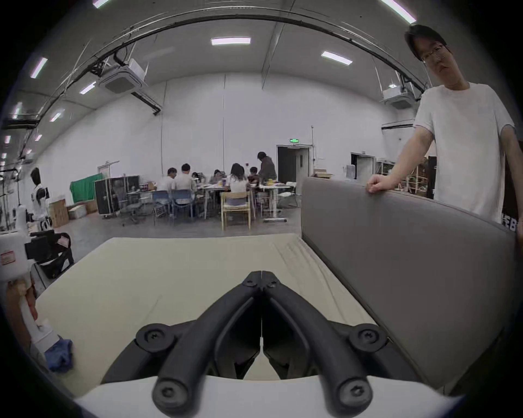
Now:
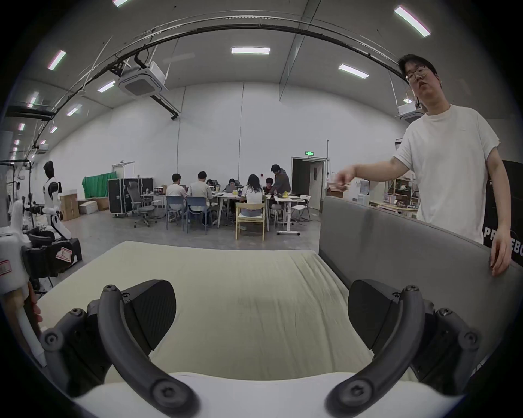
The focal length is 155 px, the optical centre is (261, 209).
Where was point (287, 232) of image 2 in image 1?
[274, 219]
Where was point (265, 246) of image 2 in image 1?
[251, 233]
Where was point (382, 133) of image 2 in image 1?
[367, 118]
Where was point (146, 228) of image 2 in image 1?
[134, 226]
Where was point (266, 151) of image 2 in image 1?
[250, 140]
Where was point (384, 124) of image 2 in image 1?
[369, 109]
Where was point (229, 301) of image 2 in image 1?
[207, 286]
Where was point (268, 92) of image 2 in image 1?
[251, 82]
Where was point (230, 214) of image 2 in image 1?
[217, 205]
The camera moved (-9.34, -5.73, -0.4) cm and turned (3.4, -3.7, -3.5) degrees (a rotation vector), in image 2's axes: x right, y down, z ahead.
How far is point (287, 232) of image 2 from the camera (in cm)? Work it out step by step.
In image 1: (274, 219)
Lens distortion: small
With the camera's turn undone = (274, 219) rotated by (-3.4, 3.7, 3.5) degrees = (283, 229)
Shift in x = 283 - 287 = -4 px, too small to triangulate
Depth: about 327.3 cm
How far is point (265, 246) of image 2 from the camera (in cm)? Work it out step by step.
In image 1: (251, 233)
Lens distortion: small
With the camera's turn undone = (251, 233) rotated by (-3.4, 3.7, 3.5) degrees = (259, 242)
Shift in x = 259 - 265 = -6 px, too small to triangulate
Depth: about 269.3 cm
